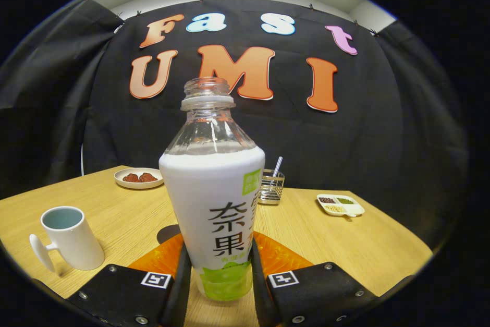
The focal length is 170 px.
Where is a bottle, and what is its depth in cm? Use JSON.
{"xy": [212, 196], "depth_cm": 7.5}
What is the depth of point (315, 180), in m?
0.624
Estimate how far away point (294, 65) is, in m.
0.549
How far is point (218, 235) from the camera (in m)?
0.084
